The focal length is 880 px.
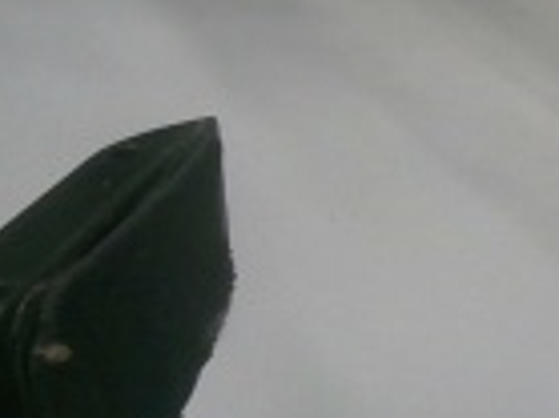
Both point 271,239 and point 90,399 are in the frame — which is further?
point 271,239

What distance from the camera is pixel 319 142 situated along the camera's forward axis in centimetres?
27.5

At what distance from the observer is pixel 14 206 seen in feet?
0.86

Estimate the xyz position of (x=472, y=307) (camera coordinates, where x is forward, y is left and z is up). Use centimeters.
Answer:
(21.6, -4.8, -2.5)

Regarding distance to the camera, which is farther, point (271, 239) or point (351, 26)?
point (351, 26)

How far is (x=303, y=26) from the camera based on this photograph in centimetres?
33.4

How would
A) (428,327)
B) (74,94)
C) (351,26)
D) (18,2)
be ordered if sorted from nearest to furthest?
(428,327) < (74,94) < (351,26) < (18,2)

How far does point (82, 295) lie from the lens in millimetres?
75

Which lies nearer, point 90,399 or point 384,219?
point 90,399

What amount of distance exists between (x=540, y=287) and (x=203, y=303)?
146mm

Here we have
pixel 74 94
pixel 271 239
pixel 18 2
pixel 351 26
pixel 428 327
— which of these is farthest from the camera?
pixel 18 2

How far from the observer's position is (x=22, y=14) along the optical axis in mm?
352

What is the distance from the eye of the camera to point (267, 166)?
0.27m

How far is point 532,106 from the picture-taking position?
0.926ft

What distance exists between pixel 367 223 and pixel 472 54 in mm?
100

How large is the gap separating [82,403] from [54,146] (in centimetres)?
21.7

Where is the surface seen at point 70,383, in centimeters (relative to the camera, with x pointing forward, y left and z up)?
(7.4, 1.5, -1.3)

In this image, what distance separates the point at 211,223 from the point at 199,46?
240 mm

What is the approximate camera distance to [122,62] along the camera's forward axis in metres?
0.32

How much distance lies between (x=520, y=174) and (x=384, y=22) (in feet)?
0.34

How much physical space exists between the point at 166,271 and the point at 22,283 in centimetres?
1.6

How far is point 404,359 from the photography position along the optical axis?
0.21 m

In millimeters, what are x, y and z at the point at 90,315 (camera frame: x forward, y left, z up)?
(76, 14, -8)
